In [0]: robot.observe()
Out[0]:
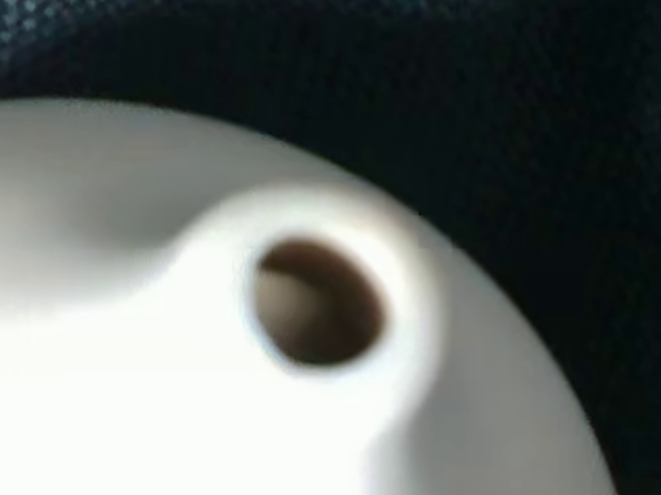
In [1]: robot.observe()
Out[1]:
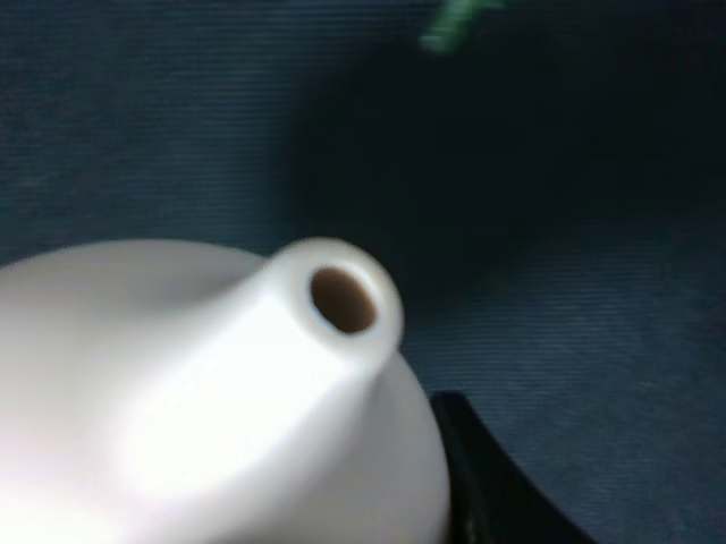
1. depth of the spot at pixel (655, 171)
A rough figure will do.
I'd estimate 0.21 metres.
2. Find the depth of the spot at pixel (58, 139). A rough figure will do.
About 0.20 metres from the camera.
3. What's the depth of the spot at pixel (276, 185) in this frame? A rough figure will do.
The spot at pixel (276, 185) sits about 0.20 metres away.
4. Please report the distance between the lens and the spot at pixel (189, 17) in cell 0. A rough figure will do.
Approximately 0.12 metres.
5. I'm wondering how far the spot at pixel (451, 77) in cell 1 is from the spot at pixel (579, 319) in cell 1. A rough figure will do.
Estimated: 0.09 metres.
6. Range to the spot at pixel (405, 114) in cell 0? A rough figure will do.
I'd say 0.12 metres.
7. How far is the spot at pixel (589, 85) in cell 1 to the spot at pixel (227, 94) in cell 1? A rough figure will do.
Looks like 0.10 metres.
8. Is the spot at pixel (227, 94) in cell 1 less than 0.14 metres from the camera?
No
